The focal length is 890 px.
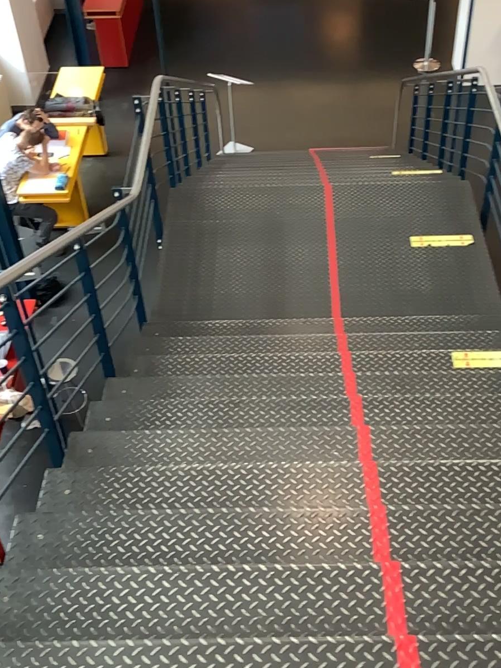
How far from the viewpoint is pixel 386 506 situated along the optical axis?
2.97 metres

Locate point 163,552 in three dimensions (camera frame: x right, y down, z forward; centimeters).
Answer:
(-25, 64, 267)

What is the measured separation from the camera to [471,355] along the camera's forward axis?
4.35 meters

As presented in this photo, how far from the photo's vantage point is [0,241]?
9.70 feet

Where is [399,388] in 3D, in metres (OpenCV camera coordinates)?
(0.67, 0.25, 4.02)

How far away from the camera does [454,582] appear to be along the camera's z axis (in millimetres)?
2483

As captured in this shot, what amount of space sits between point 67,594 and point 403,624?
35.4 inches

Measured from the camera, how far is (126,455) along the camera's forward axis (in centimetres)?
340

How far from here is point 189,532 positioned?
279cm

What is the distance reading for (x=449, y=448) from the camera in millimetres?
3344

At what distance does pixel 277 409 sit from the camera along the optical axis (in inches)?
150

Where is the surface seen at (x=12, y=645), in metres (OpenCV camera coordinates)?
(-0.58, 0.76, 2.28)

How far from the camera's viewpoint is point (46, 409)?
3340 mm
